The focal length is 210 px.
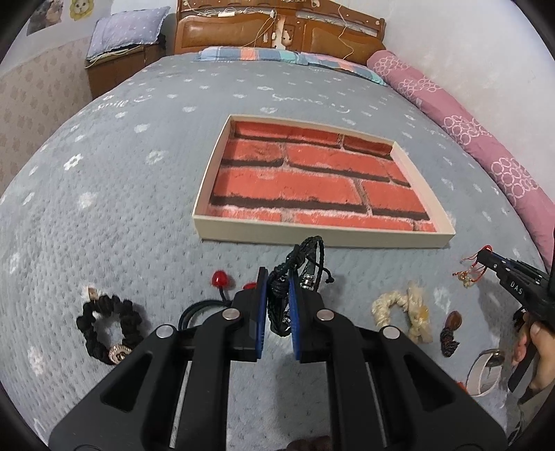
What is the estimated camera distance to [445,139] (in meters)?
0.628

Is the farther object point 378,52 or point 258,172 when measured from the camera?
point 378,52

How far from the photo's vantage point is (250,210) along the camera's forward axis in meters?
0.244

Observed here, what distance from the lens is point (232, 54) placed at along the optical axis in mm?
1002

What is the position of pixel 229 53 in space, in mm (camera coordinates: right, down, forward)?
(-293, -1032, 998)

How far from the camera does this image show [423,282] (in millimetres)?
210

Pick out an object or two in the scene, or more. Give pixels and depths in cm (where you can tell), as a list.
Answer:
- black braided cord bracelets (305, 263)
- shallow cream brick-printed tray (324, 196): 27.5 cm
- grey bed cover (121, 207): 21.6 cm

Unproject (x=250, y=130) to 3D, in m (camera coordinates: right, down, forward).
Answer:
(-0.047, -0.162, 0.358)

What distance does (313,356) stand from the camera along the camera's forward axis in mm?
61

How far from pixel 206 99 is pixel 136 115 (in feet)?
0.627

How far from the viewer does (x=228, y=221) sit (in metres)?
0.188

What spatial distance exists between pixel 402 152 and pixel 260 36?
5.157ft

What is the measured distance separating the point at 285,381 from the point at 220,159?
0.923 feet

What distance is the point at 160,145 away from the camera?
0.311 metres

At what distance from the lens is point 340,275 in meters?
0.206

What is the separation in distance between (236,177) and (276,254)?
0.409ft

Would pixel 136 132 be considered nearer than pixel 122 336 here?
No

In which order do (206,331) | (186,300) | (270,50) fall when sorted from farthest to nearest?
1. (270,50)
2. (186,300)
3. (206,331)
